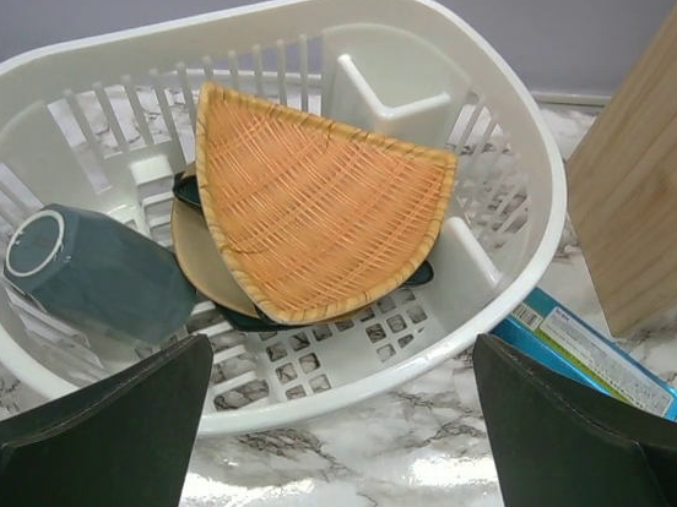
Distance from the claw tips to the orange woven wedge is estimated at 283 millimeters.
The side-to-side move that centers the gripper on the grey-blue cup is 161 millimeters to the left.
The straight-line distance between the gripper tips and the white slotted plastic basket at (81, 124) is 358 millimeters.
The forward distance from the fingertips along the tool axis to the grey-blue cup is 121 millimeters.
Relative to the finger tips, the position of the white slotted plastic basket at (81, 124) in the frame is higher.
